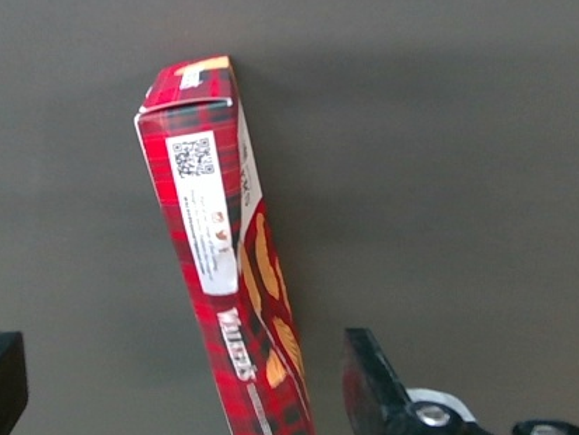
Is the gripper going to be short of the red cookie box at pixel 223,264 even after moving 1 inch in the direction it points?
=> Yep.
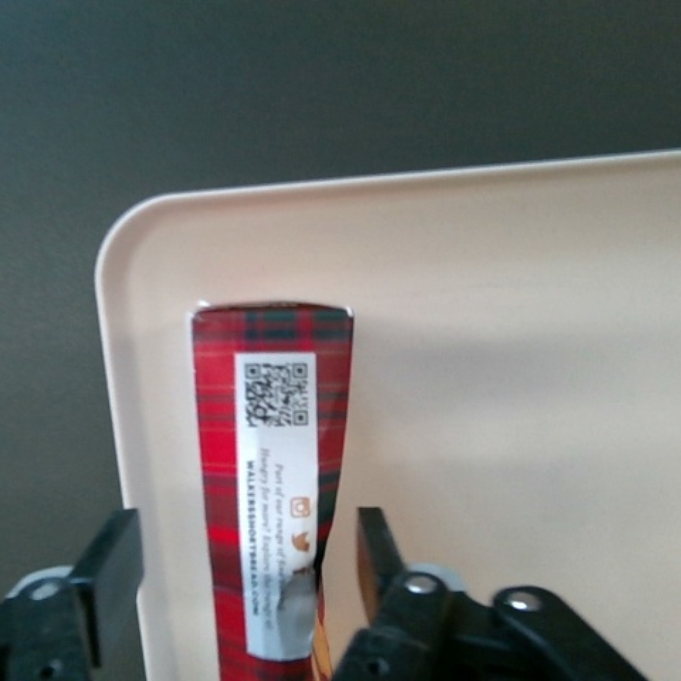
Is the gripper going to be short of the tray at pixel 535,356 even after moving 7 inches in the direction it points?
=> Nope.
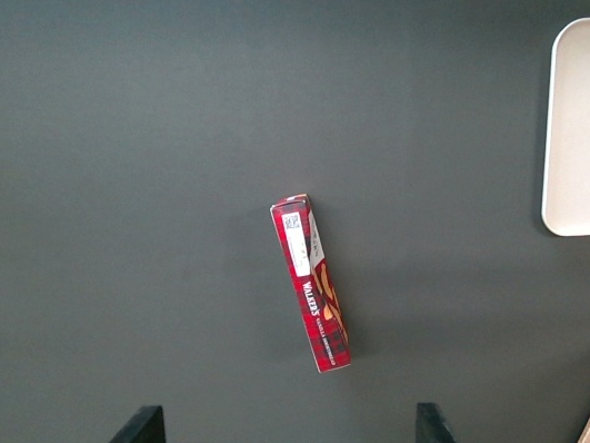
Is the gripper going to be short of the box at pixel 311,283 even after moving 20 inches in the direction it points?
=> Nope.
